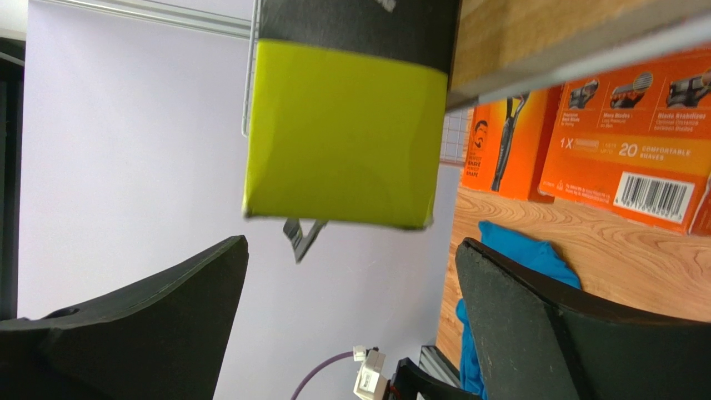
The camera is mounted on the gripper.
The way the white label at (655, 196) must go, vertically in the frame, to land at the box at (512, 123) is up.
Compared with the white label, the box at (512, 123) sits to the left in the photo.
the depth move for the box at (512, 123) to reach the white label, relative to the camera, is closer
